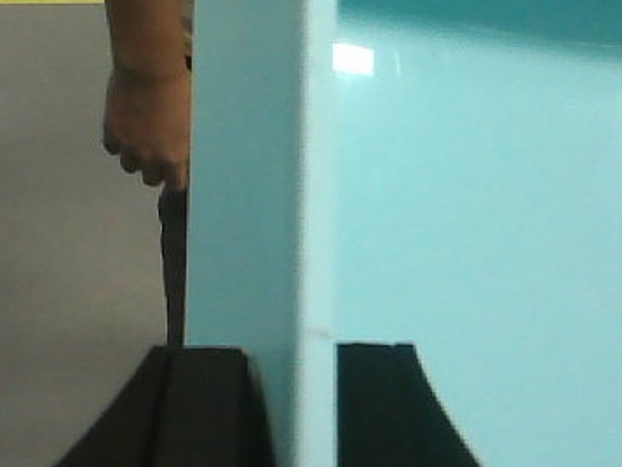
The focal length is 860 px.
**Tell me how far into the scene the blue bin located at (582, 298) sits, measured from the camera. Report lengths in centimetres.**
22.2 centimetres

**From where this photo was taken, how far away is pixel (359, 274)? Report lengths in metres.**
0.206 metres

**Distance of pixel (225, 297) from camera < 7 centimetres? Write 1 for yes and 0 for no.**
0

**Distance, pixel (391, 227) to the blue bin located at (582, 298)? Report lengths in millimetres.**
52 millimetres

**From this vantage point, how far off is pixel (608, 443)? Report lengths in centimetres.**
21.4 centimetres

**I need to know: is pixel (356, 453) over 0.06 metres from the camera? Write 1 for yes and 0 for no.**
1

